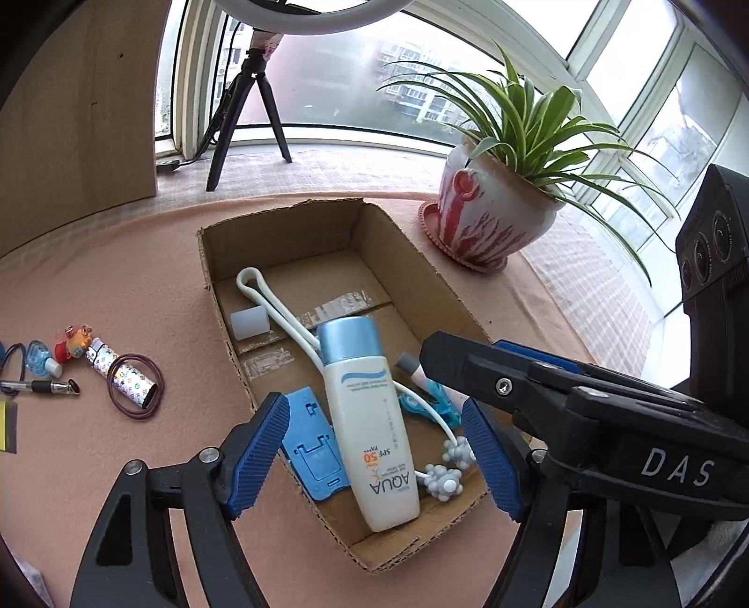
Could you tell me the width of the white AQUA sunscreen bottle? Reply in plain English.
Somewhere near 4.2 centimeters.
Of the two, the teal clip and the blue phone stand, which one is farther back? Reply in plain English.
The teal clip is the more distant one.
checking depth order, the white AQUA sunscreen bottle or the tripod nearer the camera? Reply in plain English.
the white AQUA sunscreen bottle
How far back from the lens is the potted plant? Reply in plain English.
I'd estimate 29.1 centimeters.
Is it the cardboard box or the white cylinder that's closer to the camera? Reply in plain English.
The cardboard box is closest.
